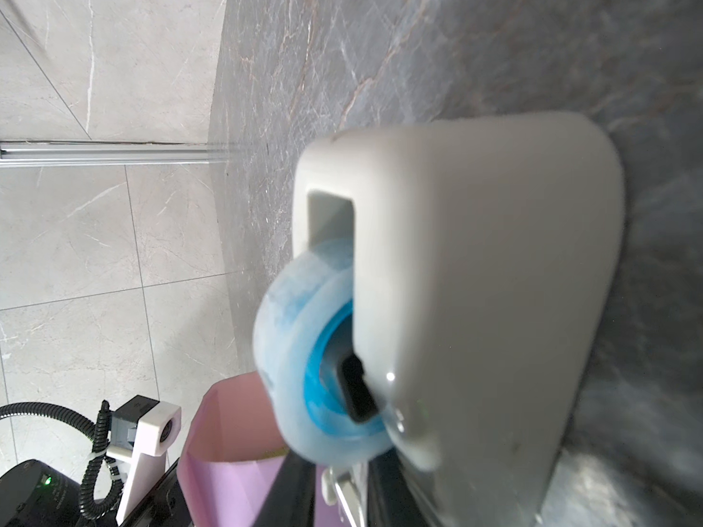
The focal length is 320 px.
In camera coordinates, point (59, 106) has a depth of 51 cm.
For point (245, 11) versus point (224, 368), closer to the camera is point (245, 11).
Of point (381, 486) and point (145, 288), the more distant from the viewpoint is point (145, 288).
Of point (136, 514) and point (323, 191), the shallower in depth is point (323, 191).
